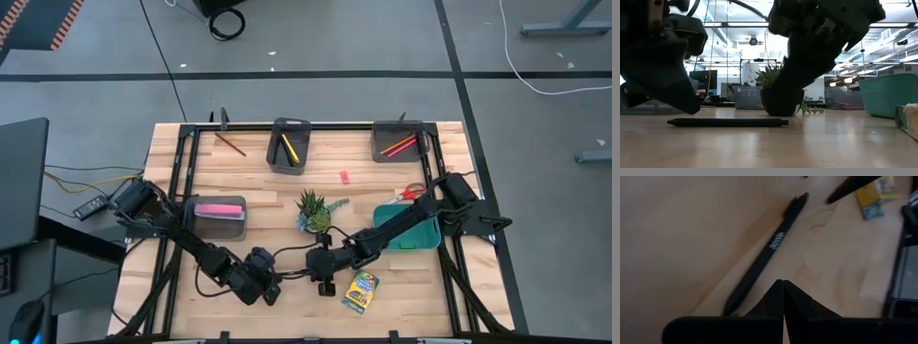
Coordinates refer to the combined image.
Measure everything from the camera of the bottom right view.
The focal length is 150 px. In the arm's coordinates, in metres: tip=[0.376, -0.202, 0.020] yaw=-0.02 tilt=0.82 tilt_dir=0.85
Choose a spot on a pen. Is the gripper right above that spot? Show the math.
Pen: pixel (769, 252)
Spot straight below the gripper: (767, 289)
Offset right in the image ≈ -0.001 m
Offset up in the image ≈ 0.031 m
Image right, in the arm's axes = (cos(yaw), sin(yaw)) = (cos(-0.02), sin(-0.02)) = (1.000, -0.020)
Image up, in the arm's axes = (-sin(yaw), cos(yaw)) = (0.020, 1.000)
Move = offset right * image right + offset up * image up = -0.001 * (1.000, -0.020) + 0.031 * (0.020, 1.000) = (0.000, 0.031) m
New position = tip + move = (0.376, -0.202) + (0.000, 0.031) = (0.376, -0.171) m
Length of the move = sqrt(0.000^2 + 0.031^2) = 0.031 m
Lined up (within 0.02 m)? 0.031 >= 0.02, so no
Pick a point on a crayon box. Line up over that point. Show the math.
Crayon box: pixel (873, 195)
Spot straight below the gripper: (767, 289)
Offset right in the image ≈ 0.153 m
Offset up in the image ≈ 0.133 m
Image right, in the arm's axes = (cos(yaw), sin(yaw)) = (cos(-0.02), sin(-0.02)) = (1.000, -0.020)
Image up, in the arm's axes = (-sin(yaw), cos(yaw)) = (0.020, 1.000)
Move = offset right * image right + offset up * image up = 0.153 * (1.000, -0.020) + 0.133 * (0.020, 1.000) = (0.156, 0.130) m
New position = tip + move = (0.376, -0.202) + (0.156, 0.130) = (0.532, -0.072) m
Length of the move = sqrt(0.156^2 + 0.130^2) = 0.203 m
Lined up before the move (within 0.02 m)? 0.203 >= 0.02, so no
